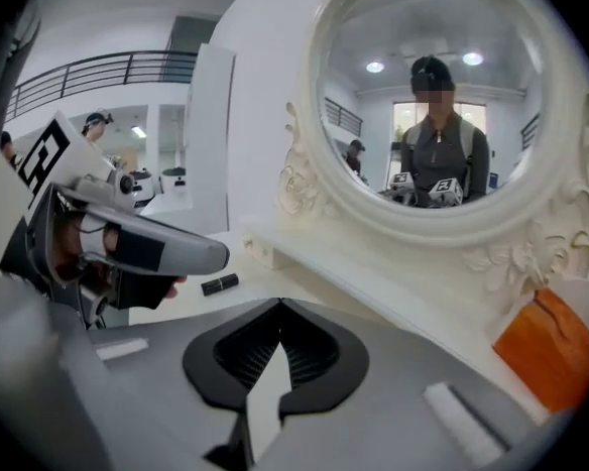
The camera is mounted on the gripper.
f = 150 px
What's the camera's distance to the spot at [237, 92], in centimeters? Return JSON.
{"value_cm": 66.0}

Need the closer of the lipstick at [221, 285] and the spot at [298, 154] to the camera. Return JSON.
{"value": "lipstick at [221, 285]"}

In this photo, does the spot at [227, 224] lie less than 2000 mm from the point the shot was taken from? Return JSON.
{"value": true}

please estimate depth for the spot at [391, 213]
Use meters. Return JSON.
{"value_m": 0.220}

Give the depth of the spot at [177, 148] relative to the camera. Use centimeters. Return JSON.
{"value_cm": 226.6}

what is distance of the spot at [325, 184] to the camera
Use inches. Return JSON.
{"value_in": 12.1}

